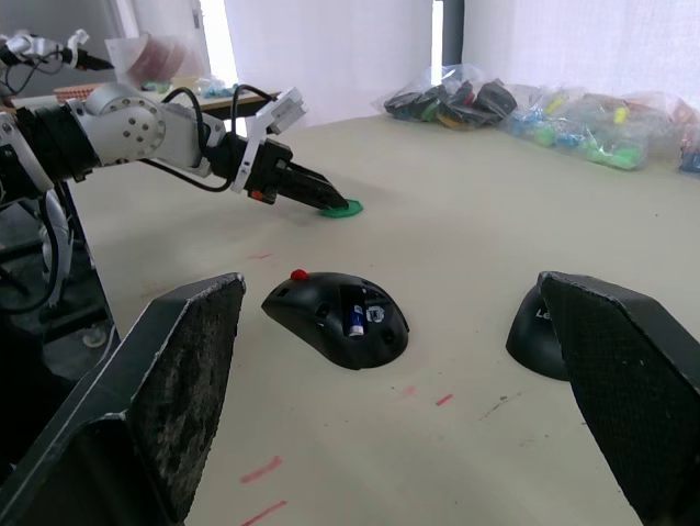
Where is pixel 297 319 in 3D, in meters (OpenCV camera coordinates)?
(-0.034, 0.036, 0.281)

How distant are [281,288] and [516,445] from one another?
182 millimetres

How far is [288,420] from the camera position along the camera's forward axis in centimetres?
21.8

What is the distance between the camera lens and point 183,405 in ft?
0.22

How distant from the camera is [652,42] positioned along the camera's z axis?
0.74 m

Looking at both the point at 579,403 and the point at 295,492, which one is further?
the point at 295,492

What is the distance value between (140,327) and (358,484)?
148 mm

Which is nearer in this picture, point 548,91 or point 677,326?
point 677,326

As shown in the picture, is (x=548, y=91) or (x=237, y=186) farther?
(x=548, y=91)

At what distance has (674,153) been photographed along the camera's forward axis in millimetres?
566

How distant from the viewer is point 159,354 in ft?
0.20

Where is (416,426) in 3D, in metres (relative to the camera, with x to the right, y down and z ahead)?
(0.033, 0.080, 0.212)

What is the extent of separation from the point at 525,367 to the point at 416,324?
72 millimetres

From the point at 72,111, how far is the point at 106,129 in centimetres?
2.8

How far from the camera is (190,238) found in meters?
0.41

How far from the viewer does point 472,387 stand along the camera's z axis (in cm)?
23.5

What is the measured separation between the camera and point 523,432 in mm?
205

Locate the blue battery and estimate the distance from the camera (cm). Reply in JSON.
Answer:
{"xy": [357, 320], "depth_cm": 26.8}
